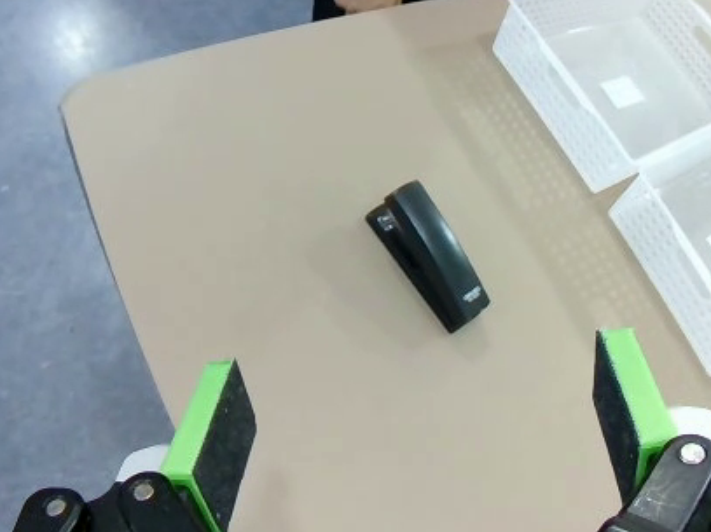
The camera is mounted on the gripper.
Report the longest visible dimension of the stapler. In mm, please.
Around 114 millimetres
